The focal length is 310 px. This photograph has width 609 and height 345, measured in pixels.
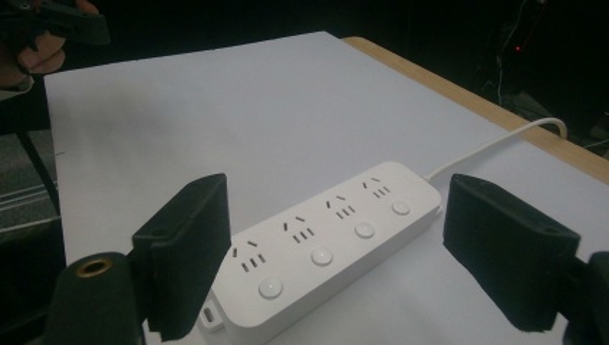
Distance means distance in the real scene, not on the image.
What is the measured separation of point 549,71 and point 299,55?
1845 mm

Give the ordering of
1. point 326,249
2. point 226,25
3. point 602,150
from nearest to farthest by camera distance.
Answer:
1. point 326,249
2. point 226,25
3. point 602,150

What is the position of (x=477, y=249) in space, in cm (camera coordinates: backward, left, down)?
(-8.4, -4.7, 2.1)

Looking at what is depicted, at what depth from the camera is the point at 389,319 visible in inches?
8.72

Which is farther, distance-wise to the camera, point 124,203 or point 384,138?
point 384,138

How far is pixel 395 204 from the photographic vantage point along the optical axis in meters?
0.262

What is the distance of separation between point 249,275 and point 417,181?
173 millimetres

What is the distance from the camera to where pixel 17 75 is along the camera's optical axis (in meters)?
0.309

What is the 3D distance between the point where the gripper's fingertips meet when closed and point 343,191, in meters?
0.162

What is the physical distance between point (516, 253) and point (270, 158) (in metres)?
0.290

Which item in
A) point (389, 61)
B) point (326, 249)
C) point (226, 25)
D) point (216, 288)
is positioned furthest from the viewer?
point (226, 25)

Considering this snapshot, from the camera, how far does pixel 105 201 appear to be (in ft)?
0.927

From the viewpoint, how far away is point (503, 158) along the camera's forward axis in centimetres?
37.4

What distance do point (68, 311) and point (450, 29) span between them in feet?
6.802

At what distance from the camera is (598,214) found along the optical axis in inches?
12.47

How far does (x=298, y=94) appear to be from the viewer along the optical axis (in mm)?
463

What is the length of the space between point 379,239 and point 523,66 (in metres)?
2.161

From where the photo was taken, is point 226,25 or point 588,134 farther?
point 588,134

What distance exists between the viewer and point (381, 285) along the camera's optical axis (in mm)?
241

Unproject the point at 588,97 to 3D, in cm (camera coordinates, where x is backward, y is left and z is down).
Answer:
(-161.9, -148.2, -39.2)

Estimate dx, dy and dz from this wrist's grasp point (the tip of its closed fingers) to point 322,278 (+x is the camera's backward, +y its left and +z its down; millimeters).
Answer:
(-96, -3, 64)

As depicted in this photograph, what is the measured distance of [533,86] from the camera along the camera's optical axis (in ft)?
6.020

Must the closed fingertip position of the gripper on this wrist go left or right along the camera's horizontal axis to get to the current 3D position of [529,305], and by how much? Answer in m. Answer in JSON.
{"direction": "right", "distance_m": 0.042}

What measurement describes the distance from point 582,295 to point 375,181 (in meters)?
0.224

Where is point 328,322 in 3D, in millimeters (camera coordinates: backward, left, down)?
(-217, -17, 105)

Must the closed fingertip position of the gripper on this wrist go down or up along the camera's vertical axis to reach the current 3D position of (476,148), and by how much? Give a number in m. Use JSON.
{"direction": "up", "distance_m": 0.034}

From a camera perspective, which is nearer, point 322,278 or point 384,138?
point 322,278
